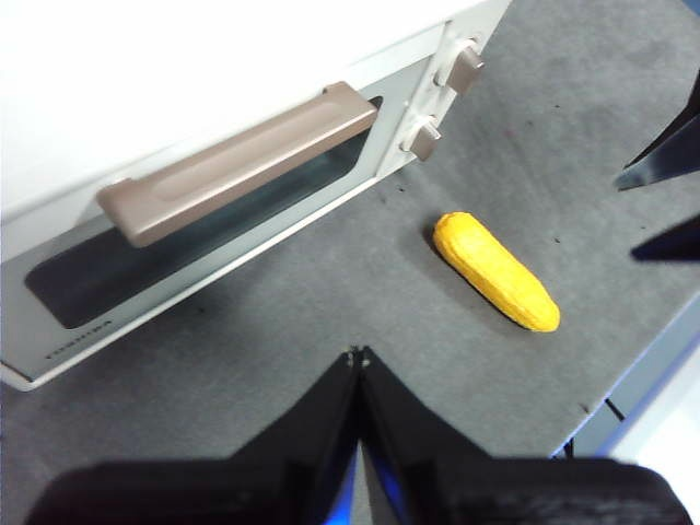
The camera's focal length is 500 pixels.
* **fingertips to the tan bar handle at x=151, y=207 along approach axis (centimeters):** 9
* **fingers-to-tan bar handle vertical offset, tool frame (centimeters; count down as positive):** -2
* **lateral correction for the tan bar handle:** left
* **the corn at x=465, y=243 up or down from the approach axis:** down
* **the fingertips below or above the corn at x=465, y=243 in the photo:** below
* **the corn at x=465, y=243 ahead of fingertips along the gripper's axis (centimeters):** 31
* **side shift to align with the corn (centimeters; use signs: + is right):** +9
